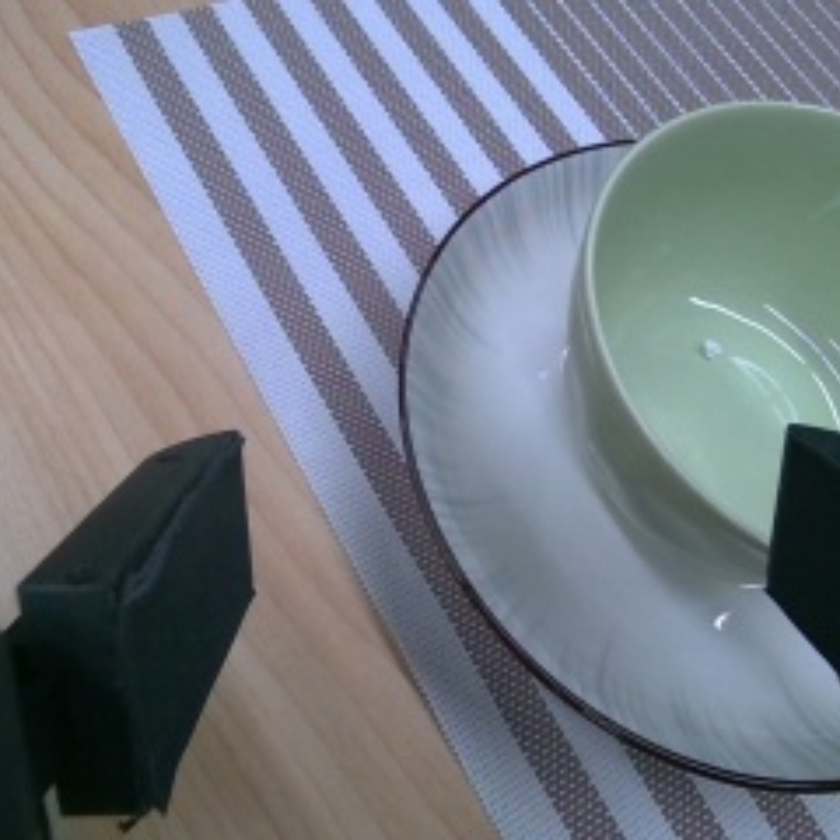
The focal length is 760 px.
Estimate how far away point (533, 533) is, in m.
0.201
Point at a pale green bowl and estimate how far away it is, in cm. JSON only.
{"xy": [813, 288], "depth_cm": 21.9}
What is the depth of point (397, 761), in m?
0.180
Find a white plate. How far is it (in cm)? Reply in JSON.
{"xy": [666, 645], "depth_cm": 19.5}
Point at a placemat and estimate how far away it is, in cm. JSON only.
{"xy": [323, 117], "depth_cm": 25.5}
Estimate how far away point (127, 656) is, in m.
0.065
